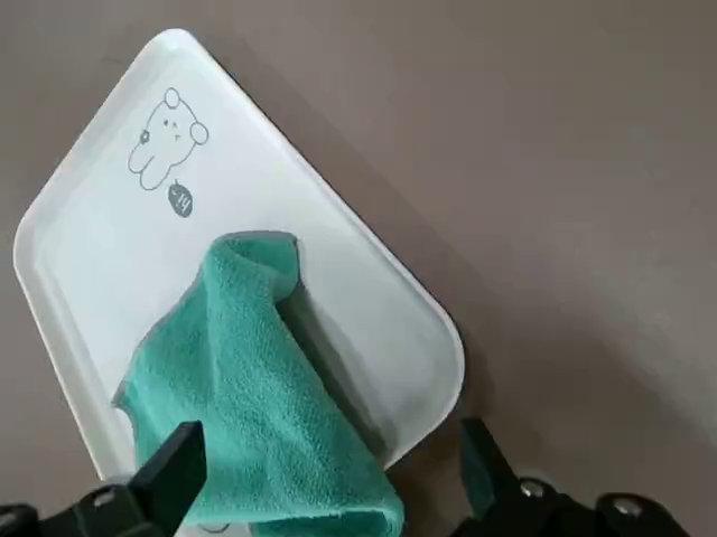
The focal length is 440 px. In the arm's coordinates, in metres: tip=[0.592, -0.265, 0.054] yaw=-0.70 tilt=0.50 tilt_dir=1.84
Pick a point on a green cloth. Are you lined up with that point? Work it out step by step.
Green cloth: at (292, 470)
Going straight down, the gripper lands at: (383, 404)
Gap right in the picture ≈ -0.023 m
Gap up in the picture ≈ -0.021 m
Picture right, in the arm's axes = (cos(yaw), sin(yaw)) = (cos(-0.70), sin(-0.70)) = (0.765, -0.644)
Picture up, in the arm's axes = (-sin(yaw), cos(yaw)) = (0.644, 0.765)
Move = gap right · picture right + gap up · picture up = -0.023 · (0.765, -0.644) + (-0.021) · (0.644, 0.765) = (-0.031, -0.001) m
Target = tip + move = (0.592, -0.265) + (-0.031, -0.001) = (0.561, -0.266) m
Length of the move = √((-0.031)² + (-0.001)²) = 0.031 m
Lined up (within 0.02 m)? 0.031 ≥ 0.02, so no
